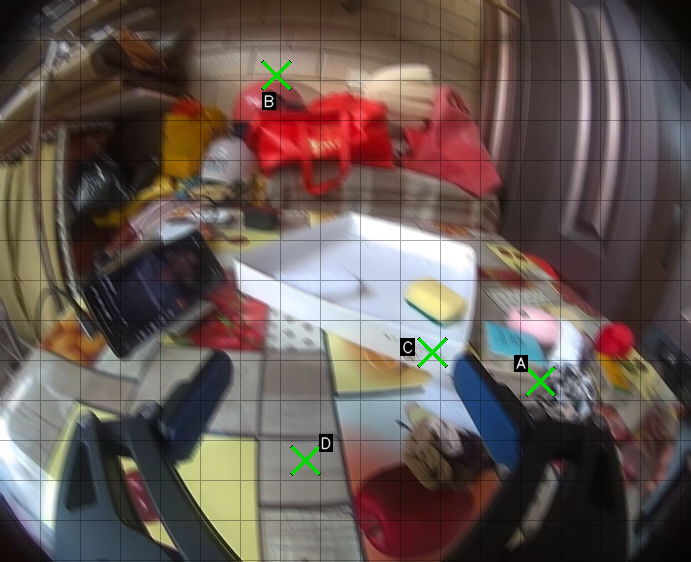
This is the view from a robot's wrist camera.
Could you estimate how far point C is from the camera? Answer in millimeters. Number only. 207
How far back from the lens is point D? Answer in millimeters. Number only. 140
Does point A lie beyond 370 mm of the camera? nope
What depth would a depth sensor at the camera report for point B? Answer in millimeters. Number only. 790
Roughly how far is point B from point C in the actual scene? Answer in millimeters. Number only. 1102
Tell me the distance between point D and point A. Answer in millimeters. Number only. 250
